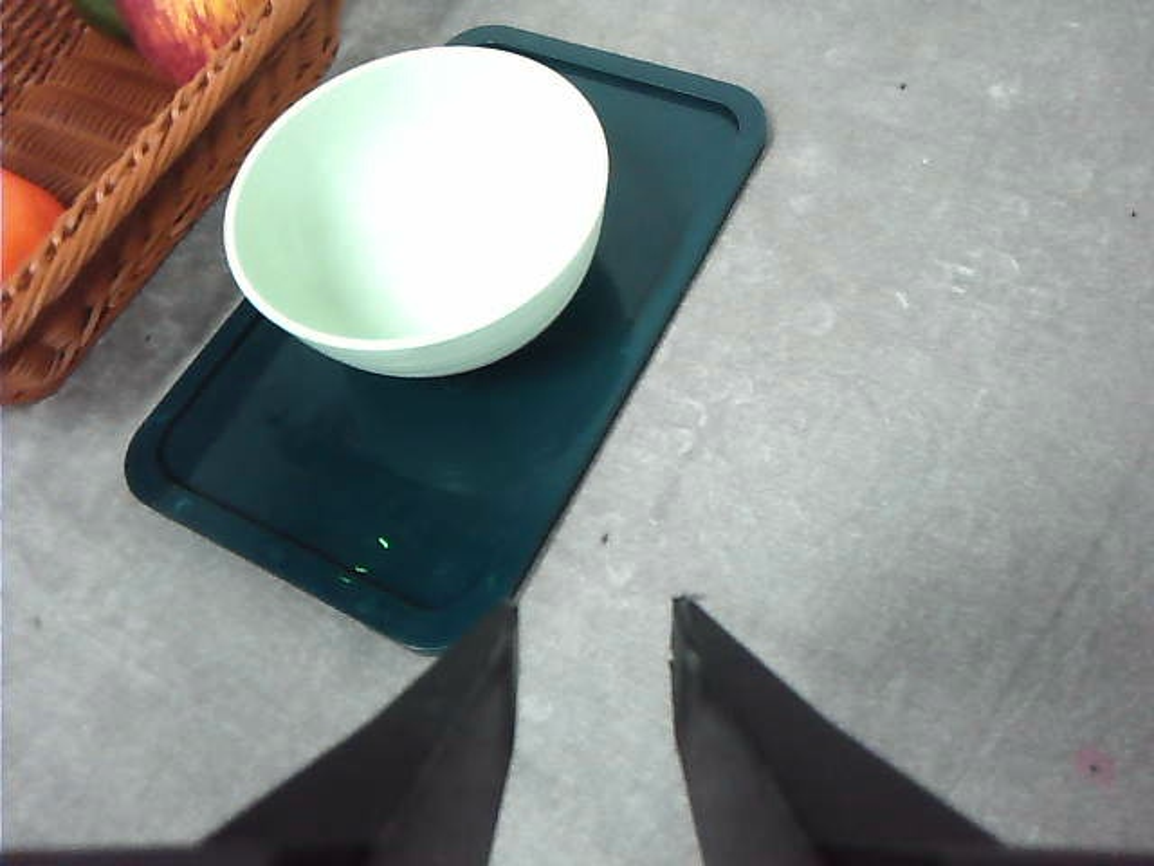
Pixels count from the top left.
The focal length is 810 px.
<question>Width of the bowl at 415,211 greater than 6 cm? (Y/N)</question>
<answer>Y.</answer>
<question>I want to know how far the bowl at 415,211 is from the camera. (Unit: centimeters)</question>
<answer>~32.8 cm.</answer>
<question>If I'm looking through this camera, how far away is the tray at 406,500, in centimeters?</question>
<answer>~29.2 cm.</answer>
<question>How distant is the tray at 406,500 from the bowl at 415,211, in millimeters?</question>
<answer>~119 mm.</answer>
